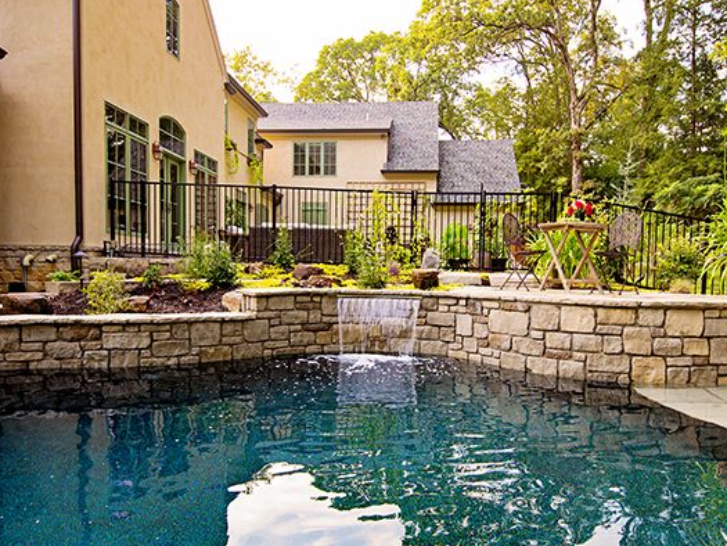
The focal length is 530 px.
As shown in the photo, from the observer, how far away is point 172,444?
3.33 meters

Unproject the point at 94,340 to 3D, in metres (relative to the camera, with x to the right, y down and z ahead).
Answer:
(-2.58, 0.64, 5.19)

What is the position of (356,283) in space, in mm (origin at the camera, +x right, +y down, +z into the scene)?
(-84, 131, 6683)

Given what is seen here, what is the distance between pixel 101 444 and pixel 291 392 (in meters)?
1.53

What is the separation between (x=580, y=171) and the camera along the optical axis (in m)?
18.0

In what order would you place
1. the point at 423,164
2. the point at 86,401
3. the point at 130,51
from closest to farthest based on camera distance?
1. the point at 86,401
2. the point at 130,51
3. the point at 423,164

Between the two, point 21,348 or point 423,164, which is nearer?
point 21,348

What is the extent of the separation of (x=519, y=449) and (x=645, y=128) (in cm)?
1644

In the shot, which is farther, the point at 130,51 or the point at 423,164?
the point at 423,164

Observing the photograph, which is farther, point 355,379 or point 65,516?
point 355,379

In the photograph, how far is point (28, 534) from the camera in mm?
2285

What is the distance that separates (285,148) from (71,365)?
14.7m

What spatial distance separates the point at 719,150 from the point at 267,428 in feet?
53.7

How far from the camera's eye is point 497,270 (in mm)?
9234

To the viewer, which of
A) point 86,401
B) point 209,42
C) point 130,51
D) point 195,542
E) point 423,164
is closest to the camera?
point 195,542

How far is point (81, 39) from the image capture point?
7587mm

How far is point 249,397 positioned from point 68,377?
1821 mm

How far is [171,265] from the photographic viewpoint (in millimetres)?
7906

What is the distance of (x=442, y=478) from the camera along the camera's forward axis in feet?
9.35

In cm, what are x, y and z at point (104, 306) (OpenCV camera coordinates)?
(-274, 36, 572)

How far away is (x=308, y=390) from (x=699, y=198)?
11425 mm

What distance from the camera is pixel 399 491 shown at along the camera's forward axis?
2725mm

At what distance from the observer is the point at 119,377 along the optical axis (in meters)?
4.93
